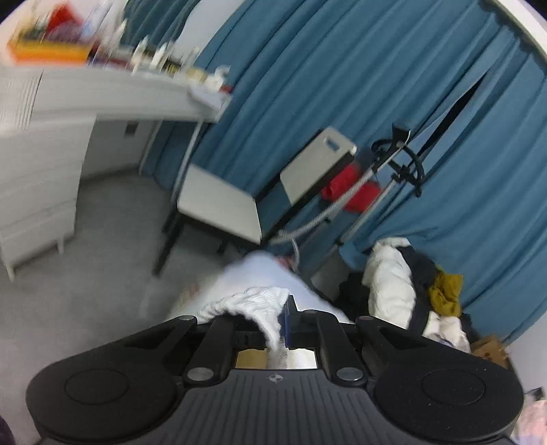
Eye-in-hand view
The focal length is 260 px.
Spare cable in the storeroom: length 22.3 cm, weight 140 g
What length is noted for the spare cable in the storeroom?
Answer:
The spare cable's length is noted as 22.3 cm.
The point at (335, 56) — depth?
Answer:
I'd say 1076 mm.
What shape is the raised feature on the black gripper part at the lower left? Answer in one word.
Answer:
Round
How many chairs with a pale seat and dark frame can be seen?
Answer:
There is one such chair.
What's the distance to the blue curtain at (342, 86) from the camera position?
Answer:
Estimated at 1118 mm.
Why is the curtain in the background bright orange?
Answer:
It's blue, not orange.
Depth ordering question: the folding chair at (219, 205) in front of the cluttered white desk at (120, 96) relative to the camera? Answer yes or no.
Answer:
no
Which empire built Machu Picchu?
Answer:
The Inca Empire
